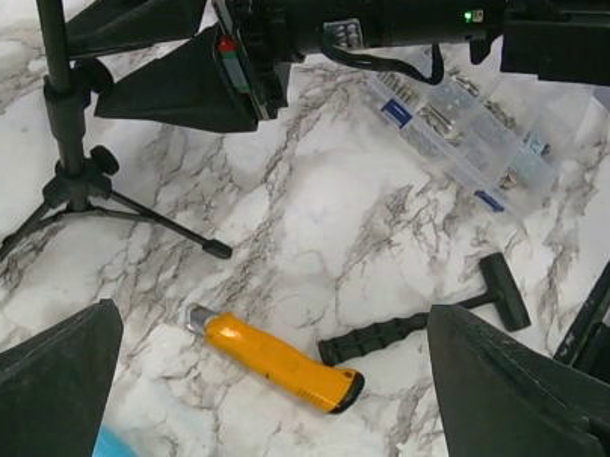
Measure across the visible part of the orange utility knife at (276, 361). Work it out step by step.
Actual span ≈ 13.7 cm
Edge pixels: (187, 321), (355, 397)
Span in the image = √((355 − 187)² + (397 − 321)²) = 184 px
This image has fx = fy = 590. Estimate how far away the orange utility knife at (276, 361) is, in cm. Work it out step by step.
Distance from the camera = focal length × actual span / span in the image = 590 × 13.7 / 184 = 43.9 cm
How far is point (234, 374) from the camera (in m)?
0.441
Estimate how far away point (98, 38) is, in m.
0.274
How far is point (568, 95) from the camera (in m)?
0.678
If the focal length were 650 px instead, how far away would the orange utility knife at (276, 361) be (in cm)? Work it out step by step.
Distance from the camera = focal length × actual span / span in the image = 650 × 13.7 / 184 = 48.4 cm
